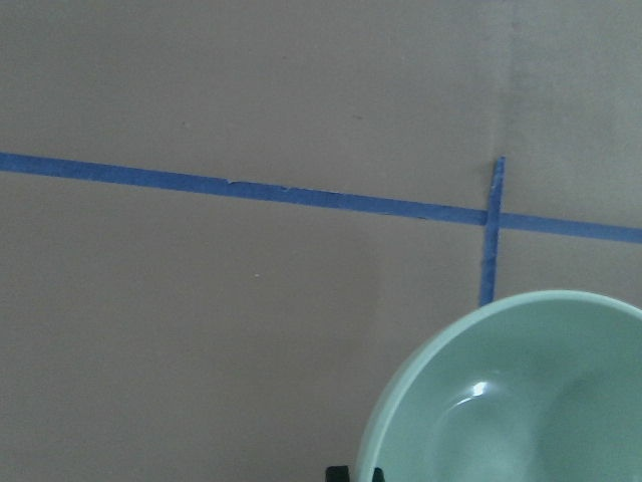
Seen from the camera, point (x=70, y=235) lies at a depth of 25.6 centimeters.
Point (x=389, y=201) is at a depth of 28.8 centimeters.
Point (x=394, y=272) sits 28.7 centimeters from the camera.
